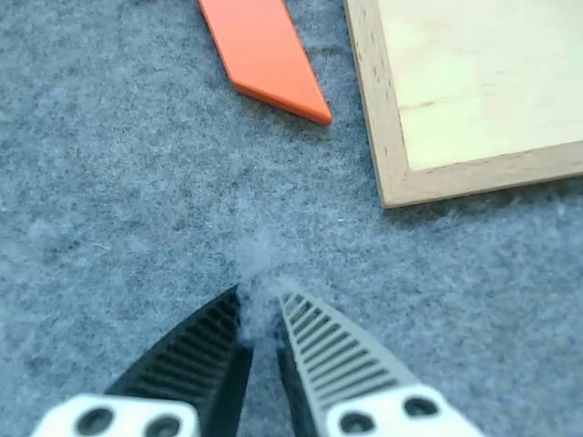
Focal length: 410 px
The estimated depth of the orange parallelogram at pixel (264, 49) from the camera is 5.0 in.
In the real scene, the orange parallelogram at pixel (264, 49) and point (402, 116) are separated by 1.8 in, point to point.
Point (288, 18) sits 5.0 in from the camera.
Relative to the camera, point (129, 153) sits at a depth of 5.5 in.
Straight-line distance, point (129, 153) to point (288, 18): 2.7 in.
